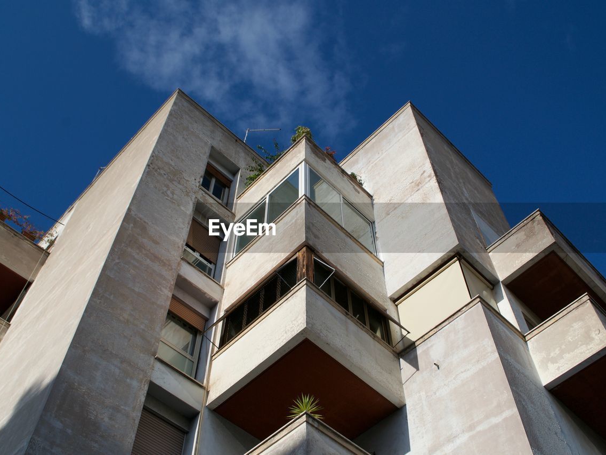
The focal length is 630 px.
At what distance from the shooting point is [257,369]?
439 inches

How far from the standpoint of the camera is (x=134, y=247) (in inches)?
520

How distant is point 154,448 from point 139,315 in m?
2.48

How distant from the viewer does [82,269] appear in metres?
13.2

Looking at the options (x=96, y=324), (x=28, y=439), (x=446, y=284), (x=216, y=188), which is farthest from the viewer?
(x=216, y=188)

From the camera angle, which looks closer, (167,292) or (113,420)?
(113,420)

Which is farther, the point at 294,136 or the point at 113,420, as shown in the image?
the point at 294,136

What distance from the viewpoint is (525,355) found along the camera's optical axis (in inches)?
438

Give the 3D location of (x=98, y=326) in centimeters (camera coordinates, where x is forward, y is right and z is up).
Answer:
(1104, -357, -173)

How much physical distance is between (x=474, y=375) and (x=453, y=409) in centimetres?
66

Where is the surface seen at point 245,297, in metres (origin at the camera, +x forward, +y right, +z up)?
(13.34, -1.21, -1.47)

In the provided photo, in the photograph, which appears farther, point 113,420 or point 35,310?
point 35,310

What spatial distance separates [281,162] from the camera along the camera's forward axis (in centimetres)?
1756

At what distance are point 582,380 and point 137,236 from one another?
9.00m

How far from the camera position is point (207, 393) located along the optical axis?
1187cm

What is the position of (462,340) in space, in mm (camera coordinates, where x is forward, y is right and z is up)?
(11210, 2818, -1982)

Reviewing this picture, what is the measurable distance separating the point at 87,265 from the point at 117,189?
12.3 ft

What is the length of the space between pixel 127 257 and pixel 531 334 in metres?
7.93

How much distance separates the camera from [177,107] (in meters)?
19.6

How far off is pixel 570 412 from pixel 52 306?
9918 millimetres

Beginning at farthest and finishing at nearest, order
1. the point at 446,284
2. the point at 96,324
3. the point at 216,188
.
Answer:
the point at 216,188, the point at 446,284, the point at 96,324

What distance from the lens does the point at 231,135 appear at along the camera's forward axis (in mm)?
21252

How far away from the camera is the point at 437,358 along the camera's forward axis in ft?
37.4
